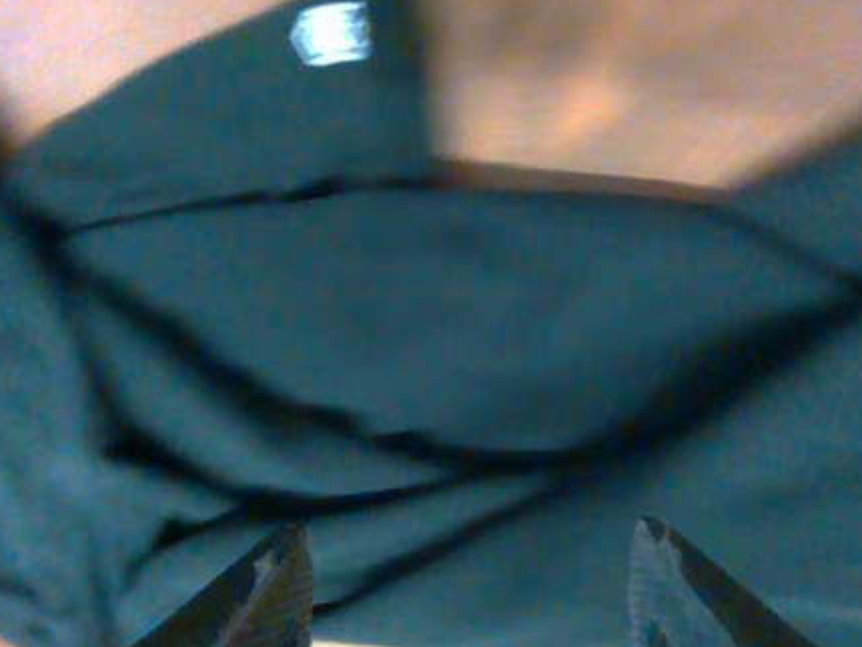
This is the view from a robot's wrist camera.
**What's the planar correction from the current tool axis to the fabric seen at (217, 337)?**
Left: 0.097 meters, then down: 0.033 meters.

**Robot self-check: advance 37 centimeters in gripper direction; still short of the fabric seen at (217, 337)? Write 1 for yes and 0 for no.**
0

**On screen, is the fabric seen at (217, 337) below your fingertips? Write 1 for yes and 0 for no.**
0.

